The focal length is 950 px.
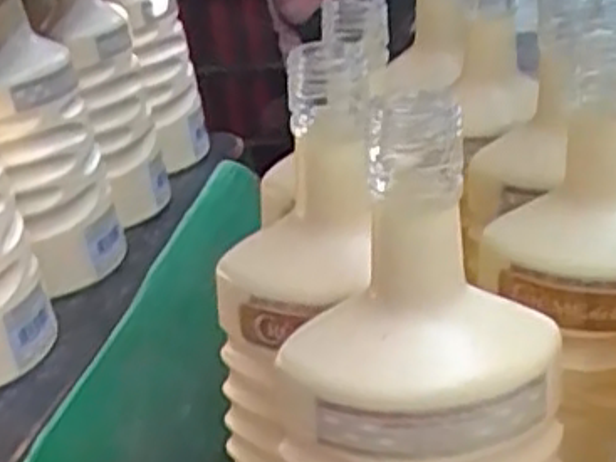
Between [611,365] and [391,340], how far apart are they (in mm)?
124

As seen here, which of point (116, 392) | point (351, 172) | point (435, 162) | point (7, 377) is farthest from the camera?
point (116, 392)

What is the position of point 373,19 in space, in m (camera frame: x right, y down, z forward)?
(0.027, -0.087, 0.392)

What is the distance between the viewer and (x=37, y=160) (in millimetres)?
645

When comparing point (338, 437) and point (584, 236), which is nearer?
point (338, 437)

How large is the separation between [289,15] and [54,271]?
0.642 meters

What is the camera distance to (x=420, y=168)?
0.957ft

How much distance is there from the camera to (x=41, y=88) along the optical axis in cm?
61.1

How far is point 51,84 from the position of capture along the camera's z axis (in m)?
0.614

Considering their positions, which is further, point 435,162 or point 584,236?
point 584,236

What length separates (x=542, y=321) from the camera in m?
0.327

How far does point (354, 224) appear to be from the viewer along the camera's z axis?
0.349 meters

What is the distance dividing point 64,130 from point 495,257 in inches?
14.26

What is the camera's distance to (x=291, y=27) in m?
1.227

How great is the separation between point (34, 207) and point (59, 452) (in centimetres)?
16.7

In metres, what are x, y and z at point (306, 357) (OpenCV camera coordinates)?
(-0.001, 0.042, 0.315)

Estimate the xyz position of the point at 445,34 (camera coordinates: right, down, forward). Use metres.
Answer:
(0.074, -0.106, 0.510)

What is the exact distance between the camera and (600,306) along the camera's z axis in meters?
0.368

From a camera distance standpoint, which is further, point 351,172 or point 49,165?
point 49,165

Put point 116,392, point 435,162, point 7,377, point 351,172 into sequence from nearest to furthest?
1. point 435,162
2. point 351,172
3. point 7,377
4. point 116,392

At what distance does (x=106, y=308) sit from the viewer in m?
0.682

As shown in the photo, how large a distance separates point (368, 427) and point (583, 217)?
5.06 inches

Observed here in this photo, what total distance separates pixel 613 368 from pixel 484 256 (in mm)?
68
